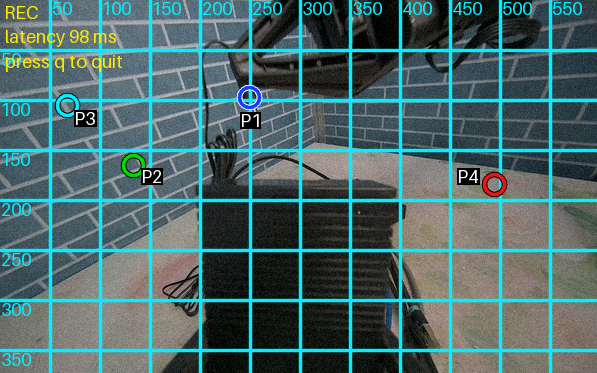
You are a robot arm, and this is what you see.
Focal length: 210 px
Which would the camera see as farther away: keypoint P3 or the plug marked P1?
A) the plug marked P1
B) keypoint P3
B
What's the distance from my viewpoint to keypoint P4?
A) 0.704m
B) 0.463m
B
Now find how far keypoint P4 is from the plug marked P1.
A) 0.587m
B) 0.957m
A
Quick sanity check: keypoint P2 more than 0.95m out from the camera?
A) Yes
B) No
B
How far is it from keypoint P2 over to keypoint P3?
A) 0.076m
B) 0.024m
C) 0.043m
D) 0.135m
D
